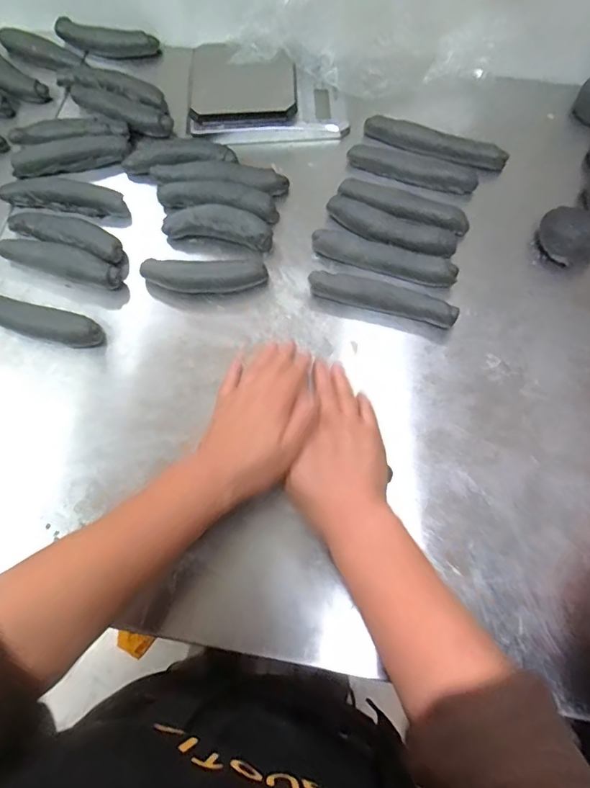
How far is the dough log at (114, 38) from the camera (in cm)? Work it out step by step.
Edge pixels: (54, 31), (160, 51)
True span ≈ 14.3 cm
Span in pixels = sqrt((160 - 54)^2 + (51 - 31)^2) = 108 px
Focal length ≈ 490 px
Depth = focal length * true span / span in pixels = 490 * 14.3 / 108 = 64.9 cm
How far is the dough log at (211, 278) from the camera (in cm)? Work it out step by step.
Edge pixels: (141, 276), (268, 275)
True span ≈ 13.2 cm
Span in pixels = sqrt((268 - 141)^2 + (276 - 275)^2) = 127 px
Depth = focal length * true span / span in pixels = 490 * 13.2 / 127 = 50.9 cm
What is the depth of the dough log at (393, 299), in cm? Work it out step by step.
Edge pixels: (308, 279), (458, 316)
True span ≈ 15.4 cm
Span in pixels = sqrt((458 - 308)^2 + (316 - 279)^2) = 154 px
Depth = focal length * true span / span in pixels = 490 * 15.4 / 154 = 49.0 cm
